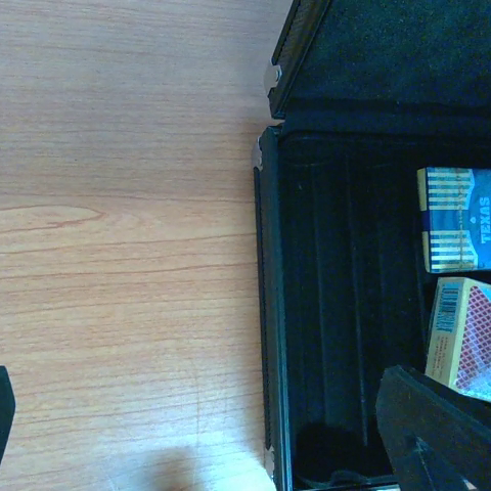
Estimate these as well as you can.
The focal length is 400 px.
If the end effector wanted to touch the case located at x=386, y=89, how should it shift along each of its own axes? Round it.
11 cm to the right, 6 cm up and 17 cm forward to get there.
